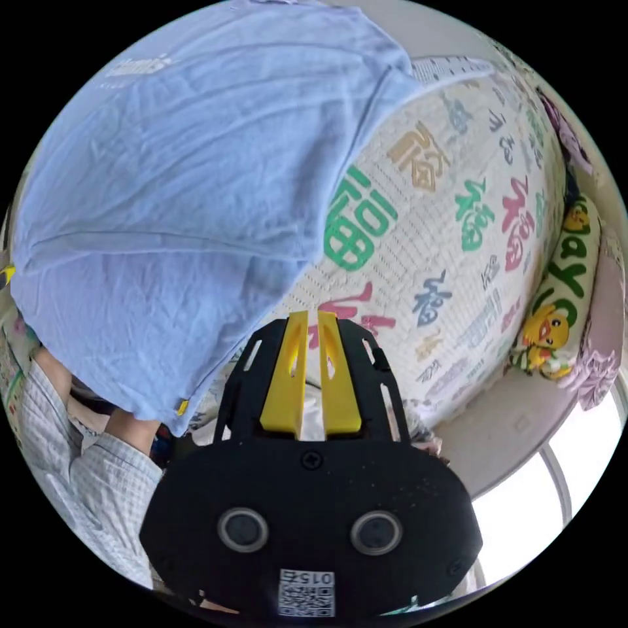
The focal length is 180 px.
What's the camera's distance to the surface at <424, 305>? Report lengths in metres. The surface at <424, 305> sits about 0.310m away.
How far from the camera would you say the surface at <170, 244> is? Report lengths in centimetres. The depth is 16.0cm.
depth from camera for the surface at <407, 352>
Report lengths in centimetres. 37.3cm.
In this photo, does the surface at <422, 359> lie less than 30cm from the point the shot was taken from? No
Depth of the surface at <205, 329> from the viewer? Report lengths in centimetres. I'd say 23.7cm.
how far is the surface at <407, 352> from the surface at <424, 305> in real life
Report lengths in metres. I'd say 0.117m.
